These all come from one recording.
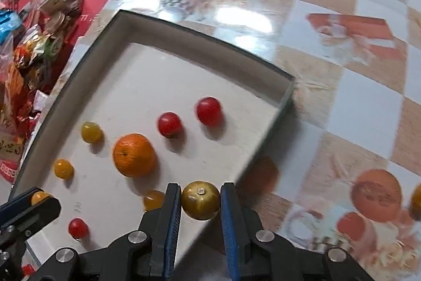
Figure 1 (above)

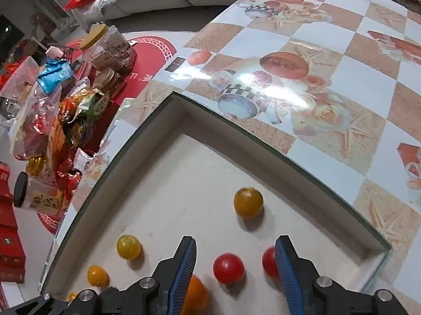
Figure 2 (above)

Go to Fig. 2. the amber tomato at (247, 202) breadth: 2 centimetres
